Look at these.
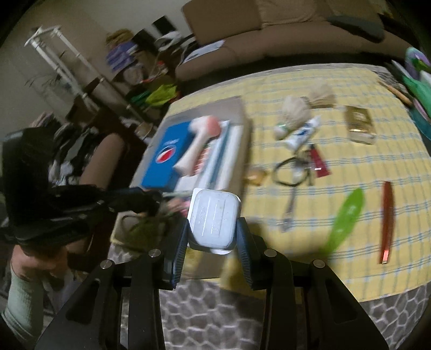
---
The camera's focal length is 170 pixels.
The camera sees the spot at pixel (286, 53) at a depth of 63.6 centimetres.
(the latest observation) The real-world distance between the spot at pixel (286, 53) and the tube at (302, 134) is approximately 76.5 centimetres.
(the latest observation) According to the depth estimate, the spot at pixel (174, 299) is 21.4 centimetres from the camera.
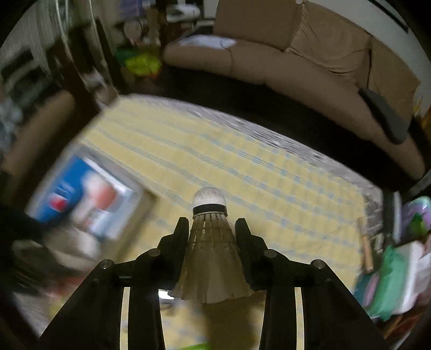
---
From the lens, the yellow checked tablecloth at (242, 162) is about 29.9 centimetres away.
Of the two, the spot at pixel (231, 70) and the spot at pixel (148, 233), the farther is the spot at pixel (231, 70).
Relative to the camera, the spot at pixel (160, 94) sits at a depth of 110.8 centimetres.
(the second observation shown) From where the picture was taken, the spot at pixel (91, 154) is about 22.2 centimetres away.
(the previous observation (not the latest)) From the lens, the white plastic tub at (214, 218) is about 11.3 centimetres away.
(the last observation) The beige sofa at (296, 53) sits 71.8 centimetres from the camera.
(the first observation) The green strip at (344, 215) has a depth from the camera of 16.5 centimetres.
